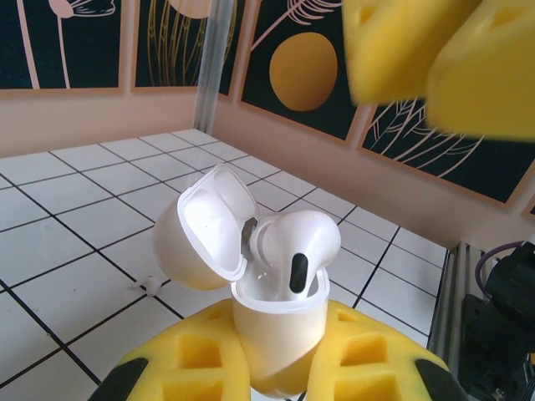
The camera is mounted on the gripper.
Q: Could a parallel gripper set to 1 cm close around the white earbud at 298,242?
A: nope
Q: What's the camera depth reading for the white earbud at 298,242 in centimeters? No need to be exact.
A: 8 cm
